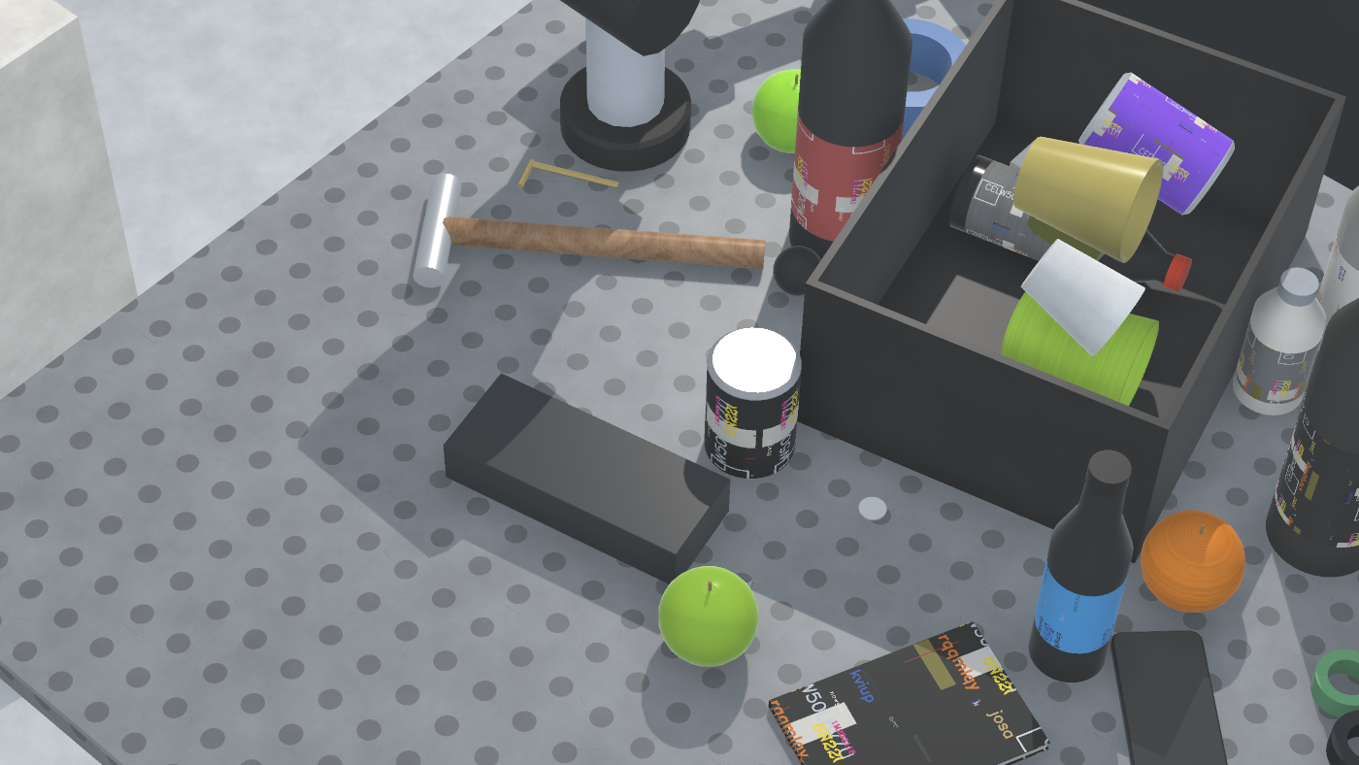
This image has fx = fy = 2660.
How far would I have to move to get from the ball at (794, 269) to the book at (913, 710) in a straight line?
43 centimeters
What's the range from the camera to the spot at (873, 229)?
215 centimeters
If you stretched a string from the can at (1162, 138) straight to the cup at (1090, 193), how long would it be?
11 centimeters
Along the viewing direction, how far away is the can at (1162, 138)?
217 centimeters
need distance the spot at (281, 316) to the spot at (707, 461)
39 centimeters
